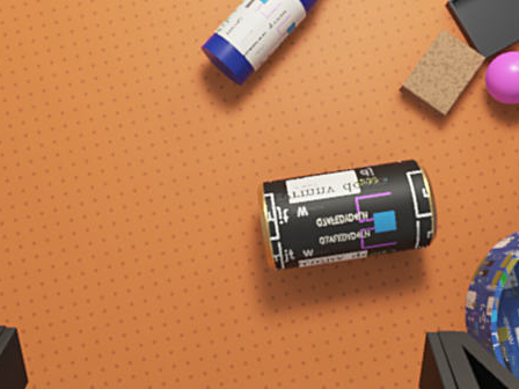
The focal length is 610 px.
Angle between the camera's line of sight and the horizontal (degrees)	84 degrees
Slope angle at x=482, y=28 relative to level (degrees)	0 degrees
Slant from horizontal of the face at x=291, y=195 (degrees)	34 degrees
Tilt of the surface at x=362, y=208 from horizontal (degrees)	1 degree
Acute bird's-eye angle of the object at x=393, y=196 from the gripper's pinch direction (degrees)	9 degrees
